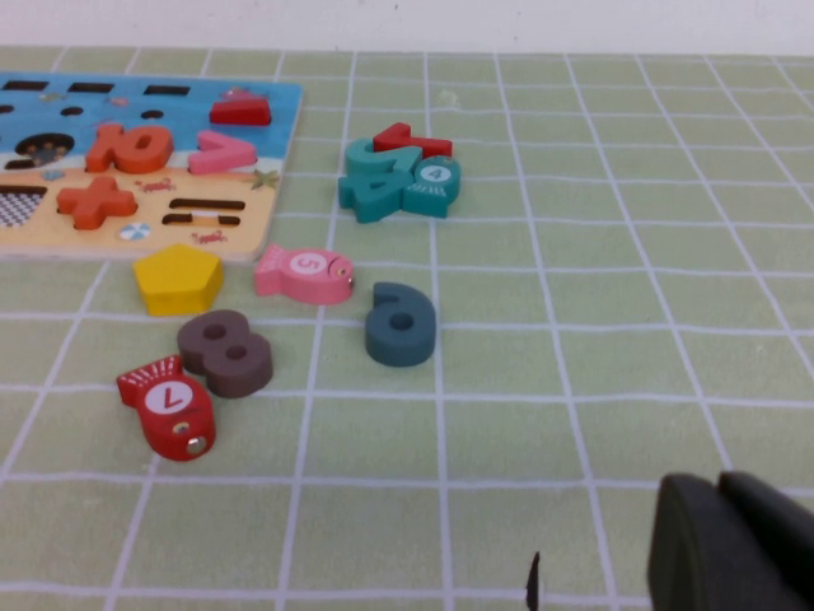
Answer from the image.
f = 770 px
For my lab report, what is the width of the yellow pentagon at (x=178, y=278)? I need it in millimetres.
It's about 42 mm across.
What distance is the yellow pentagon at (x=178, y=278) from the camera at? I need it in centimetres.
37.6 cm or so.
